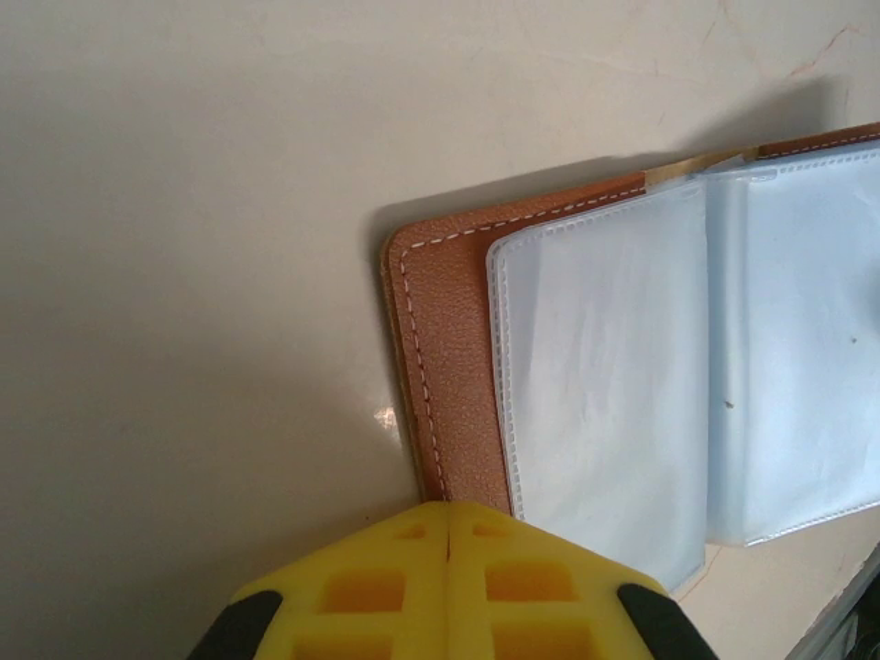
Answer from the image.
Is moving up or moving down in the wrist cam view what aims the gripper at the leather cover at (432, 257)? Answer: up
